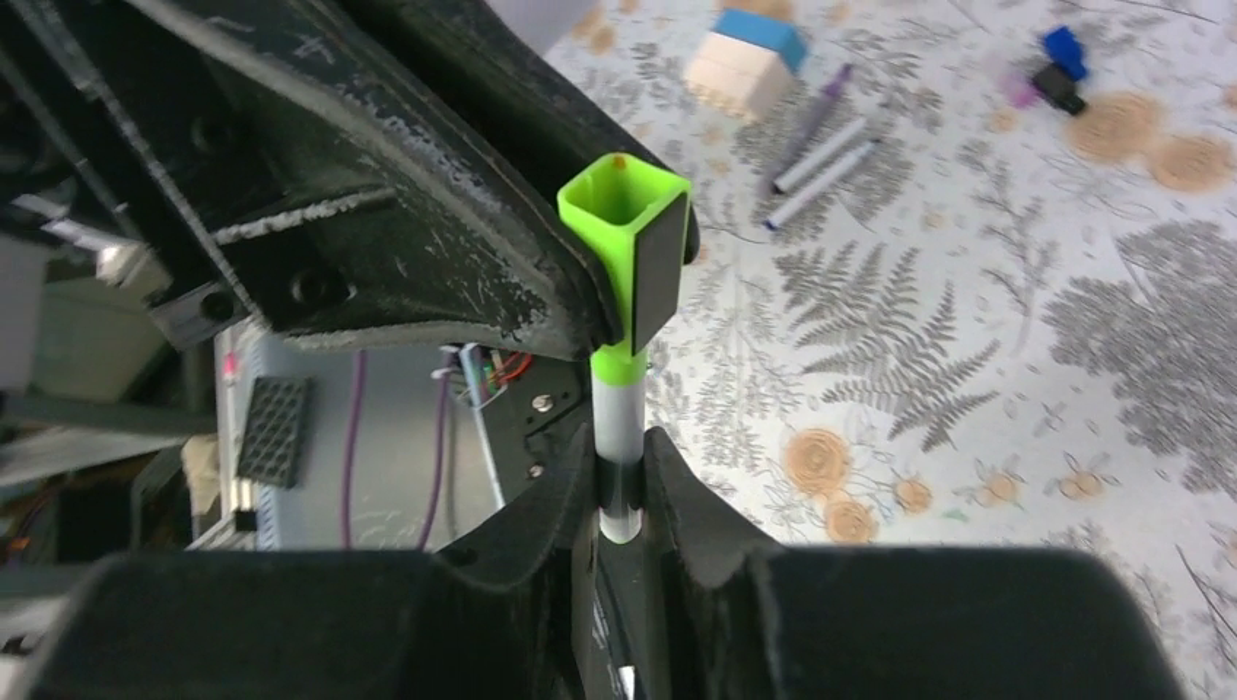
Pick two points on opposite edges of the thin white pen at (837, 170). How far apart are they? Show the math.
True size ≈ 8.7 cm
Edges: (766, 227), (877, 139)
Size in the image = √((877 - 766)² + (227 - 139)²) = 142 px
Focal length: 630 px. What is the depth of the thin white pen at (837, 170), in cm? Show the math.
Depth = focal length × true size / size in the image = 630 × 8.7 / 142 = 38.6 cm
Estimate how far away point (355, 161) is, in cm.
9.5
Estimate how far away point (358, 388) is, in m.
0.676
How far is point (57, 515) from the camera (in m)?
2.367
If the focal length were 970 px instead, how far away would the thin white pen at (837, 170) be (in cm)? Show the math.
Depth = focal length × true size / size in the image = 970 × 8.7 / 142 = 59.4 cm
